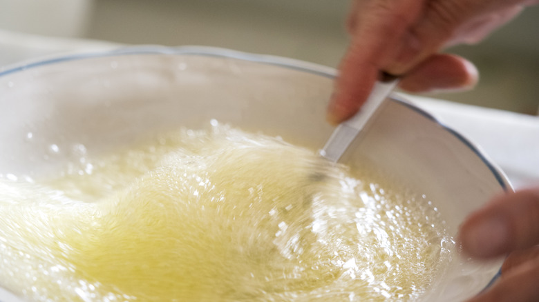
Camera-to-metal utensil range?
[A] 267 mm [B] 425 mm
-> B
